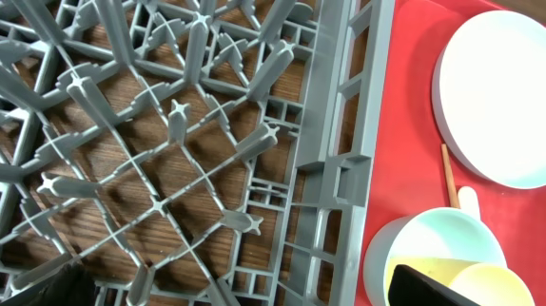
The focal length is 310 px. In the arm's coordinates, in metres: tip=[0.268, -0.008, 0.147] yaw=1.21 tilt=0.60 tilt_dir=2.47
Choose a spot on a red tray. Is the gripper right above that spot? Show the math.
Red tray: pixel (407, 186)
Where the gripper would land: (202, 238)
Gap right in the image ≈ 0.197 m
Gap up in the image ≈ 0.043 m
Image right, in the arm's axes = (cos(yaw), sin(yaw)) = (cos(1.21), sin(1.21)) = (0.353, 0.936)
Image up, in the arm's axes = (-sin(yaw), cos(yaw)) = (-0.936, 0.353)
Move = gap right · image right + gap up · image up = 0.197 · (0.353, 0.936) + 0.043 · (-0.936, 0.353) = (0.029, 0.200) m
New position = tip + move = (0.268, -0.008) + (0.029, 0.200) = (0.297, 0.192) m
Distance to move = √(0.029² + 0.200²) = 0.202 m
Lined up (within 0.02 m)? 0.202 ≥ 0.02, so no
